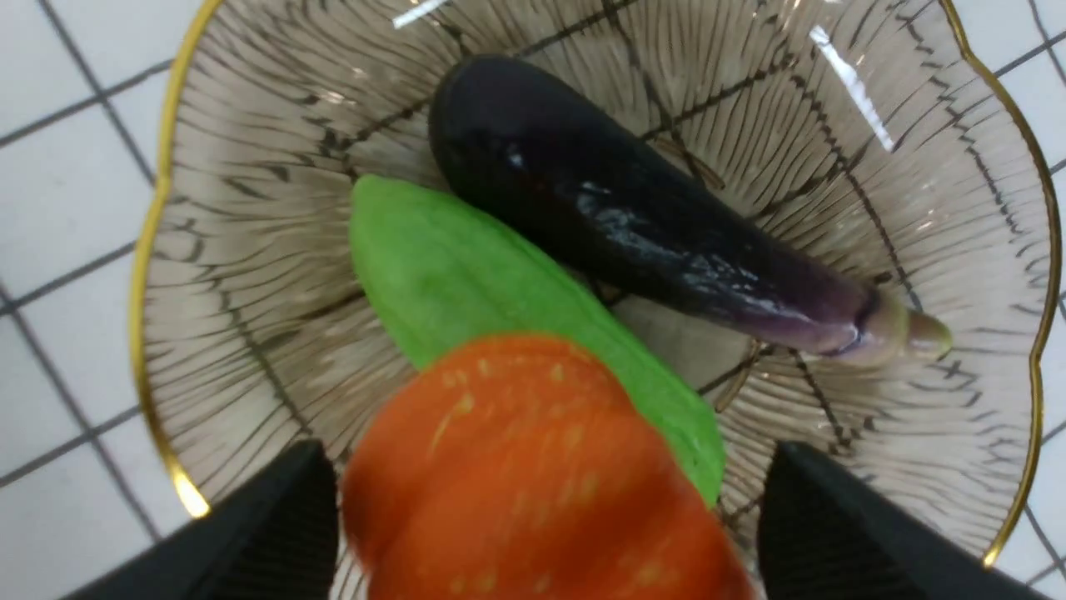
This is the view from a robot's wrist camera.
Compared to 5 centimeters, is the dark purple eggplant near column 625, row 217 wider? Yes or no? No
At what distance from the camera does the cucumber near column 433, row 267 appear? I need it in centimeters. 17.6
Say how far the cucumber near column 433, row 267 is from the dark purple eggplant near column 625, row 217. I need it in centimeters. 4.7
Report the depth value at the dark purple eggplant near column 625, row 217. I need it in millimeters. 179
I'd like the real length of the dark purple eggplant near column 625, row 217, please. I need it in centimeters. 12.4
